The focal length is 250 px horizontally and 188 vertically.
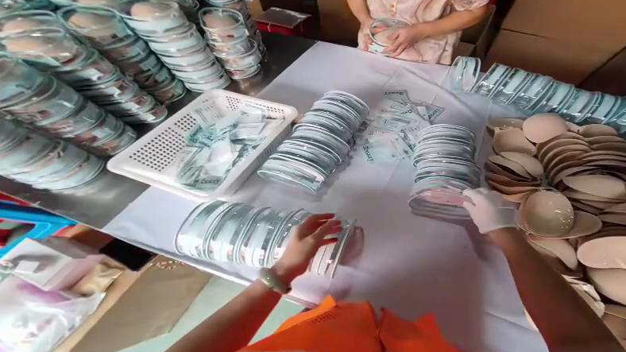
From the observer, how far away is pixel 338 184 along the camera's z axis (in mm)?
708

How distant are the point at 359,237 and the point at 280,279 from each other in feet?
0.949

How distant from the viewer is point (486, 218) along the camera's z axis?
42.2 centimetres

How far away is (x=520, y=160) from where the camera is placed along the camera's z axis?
58.8cm

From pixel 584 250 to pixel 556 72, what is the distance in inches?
63.65

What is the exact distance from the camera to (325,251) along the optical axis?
0.498 meters

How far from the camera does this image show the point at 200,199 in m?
0.653

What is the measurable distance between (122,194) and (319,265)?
2.227 ft

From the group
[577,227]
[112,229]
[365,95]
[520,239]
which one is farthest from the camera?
[365,95]

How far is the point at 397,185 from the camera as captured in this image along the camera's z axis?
0.664m

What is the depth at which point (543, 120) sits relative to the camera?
0.613 meters

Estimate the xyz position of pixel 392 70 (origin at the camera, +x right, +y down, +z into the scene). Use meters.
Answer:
(0.318, -0.561, 0.935)

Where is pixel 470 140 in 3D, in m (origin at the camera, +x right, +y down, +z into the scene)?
(0.425, -0.128, 0.608)

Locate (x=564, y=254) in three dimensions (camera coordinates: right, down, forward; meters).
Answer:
(0.561, 0.235, 0.478)

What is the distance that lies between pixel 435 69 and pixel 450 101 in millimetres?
239

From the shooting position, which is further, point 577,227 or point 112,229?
point 112,229

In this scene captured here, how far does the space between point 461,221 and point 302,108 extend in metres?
0.733

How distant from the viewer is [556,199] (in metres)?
0.483

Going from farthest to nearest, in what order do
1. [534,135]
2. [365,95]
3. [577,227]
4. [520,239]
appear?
[365,95] > [534,135] > [577,227] > [520,239]

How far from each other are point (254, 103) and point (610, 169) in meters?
1.005

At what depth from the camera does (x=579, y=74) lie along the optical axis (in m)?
1.213

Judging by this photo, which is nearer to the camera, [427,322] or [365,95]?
[427,322]

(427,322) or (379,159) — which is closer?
(427,322)
